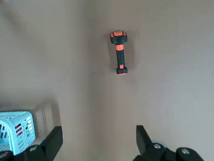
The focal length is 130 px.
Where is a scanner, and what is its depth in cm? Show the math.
Position in the image: (121, 55)
Opposite edges: (117, 30), (123, 74)
Span in the image = sqrt((123 - 117)^2 + (74 - 30)^2) = 44 px
Physical span: about 18.6 cm
Distance from the camera = focal length * physical span / span in the image = 130 * 18.6 / 44 = 55.0 cm
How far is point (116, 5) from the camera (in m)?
0.571
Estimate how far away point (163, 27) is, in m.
0.573
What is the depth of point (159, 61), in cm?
59.9
